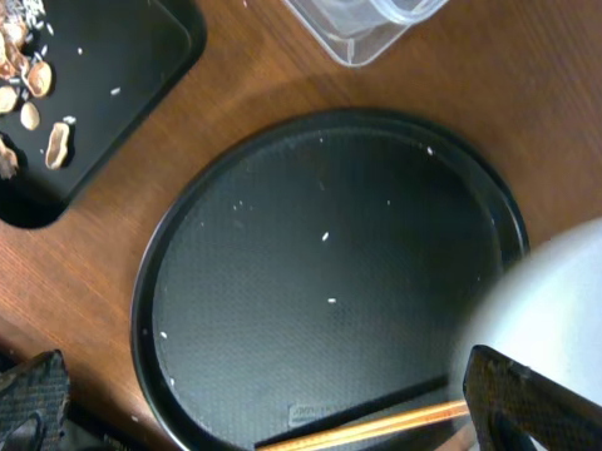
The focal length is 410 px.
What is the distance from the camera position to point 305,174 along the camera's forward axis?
33.6cm

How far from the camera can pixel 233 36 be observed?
0.983 ft

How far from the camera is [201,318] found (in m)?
0.343

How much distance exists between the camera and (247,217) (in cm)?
33.2

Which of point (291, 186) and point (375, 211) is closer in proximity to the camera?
point (291, 186)

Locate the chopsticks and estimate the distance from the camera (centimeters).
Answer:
[371,425], 41.2 centimeters

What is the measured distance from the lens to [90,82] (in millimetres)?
280

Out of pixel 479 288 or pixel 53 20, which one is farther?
pixel 479 288

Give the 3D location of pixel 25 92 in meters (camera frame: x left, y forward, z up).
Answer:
(0.193, 0.270, 0.094)

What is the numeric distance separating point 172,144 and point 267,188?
3.22 inches

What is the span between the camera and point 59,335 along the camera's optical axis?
0.317m

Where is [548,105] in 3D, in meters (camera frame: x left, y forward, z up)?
(-0.224, 0.384, 0.109)

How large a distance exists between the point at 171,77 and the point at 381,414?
1.211 feet

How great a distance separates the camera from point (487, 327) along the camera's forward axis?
42.3 cm

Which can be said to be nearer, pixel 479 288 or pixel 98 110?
pixel 98 110

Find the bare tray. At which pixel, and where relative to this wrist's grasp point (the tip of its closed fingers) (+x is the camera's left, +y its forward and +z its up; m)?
(332,251), offset (-0.035, 0.264, 0.012)

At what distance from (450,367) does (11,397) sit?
0.425 m

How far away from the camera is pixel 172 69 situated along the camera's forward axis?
0.292m

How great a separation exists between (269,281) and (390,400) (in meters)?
0.185
